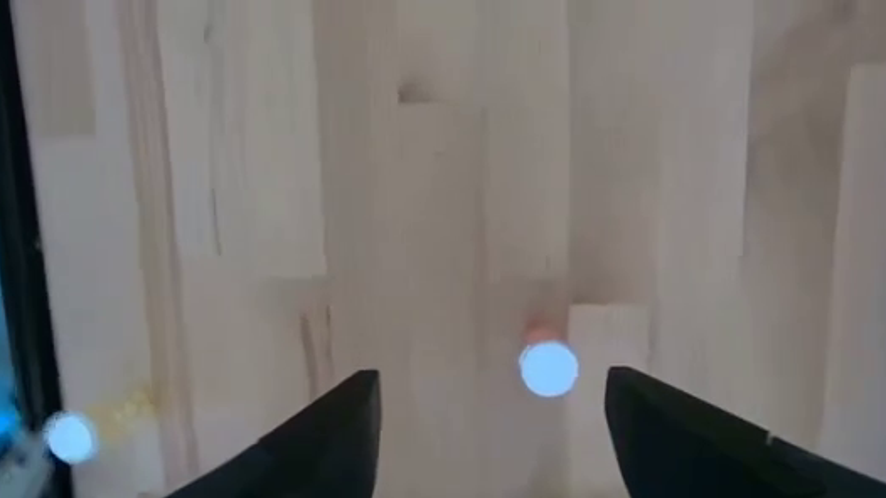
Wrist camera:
the white cap at pixel (x=549, y=360) sideways correction (centimetres; positive means right)	+3.8
fingertips to the white cap at pixel (x=549, y=360) along approach axis (centimetres)	13.4
